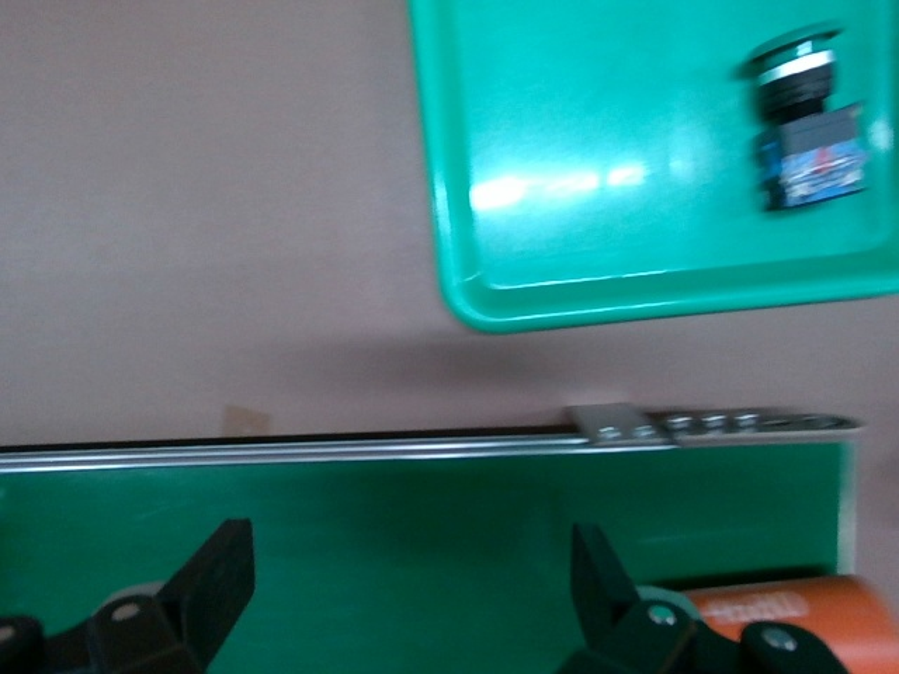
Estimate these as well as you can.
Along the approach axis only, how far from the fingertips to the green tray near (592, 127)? 13.8 cm.
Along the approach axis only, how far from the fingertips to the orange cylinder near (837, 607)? 4.9 cm.
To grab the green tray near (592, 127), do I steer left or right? Right.
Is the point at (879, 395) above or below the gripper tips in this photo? Above.
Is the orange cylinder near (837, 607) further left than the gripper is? No.
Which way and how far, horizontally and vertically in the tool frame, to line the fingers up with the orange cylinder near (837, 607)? 16.8 cm right, then 5.6 cm down.
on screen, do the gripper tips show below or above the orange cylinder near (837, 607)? Above.
